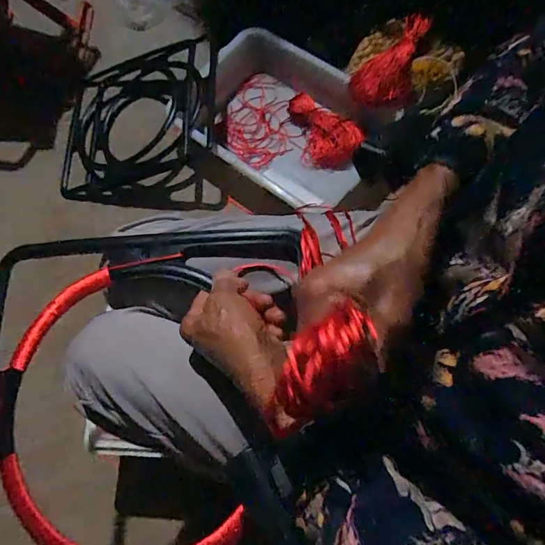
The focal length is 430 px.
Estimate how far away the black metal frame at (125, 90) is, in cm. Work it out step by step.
Endpoints: (177, 41), (177, 210)
Real size ~ 36.9 cm
Size in the image = 210 - 41 = 169 px
Depth = focal length * real size / size in the image = 430 * 36.9 / 169 = 93.9 cm
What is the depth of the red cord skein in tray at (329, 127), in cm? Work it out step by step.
Endpoints: (288, 103), (360, 145)
Real size ~ 17.8 cm
Size in the image = sqrt((360 - 288)**2 + (145 - 103)**2) = 83 px
Depth = focal length * real size / size in the image = 430 * 17.8 / 83 = 92.2 cm
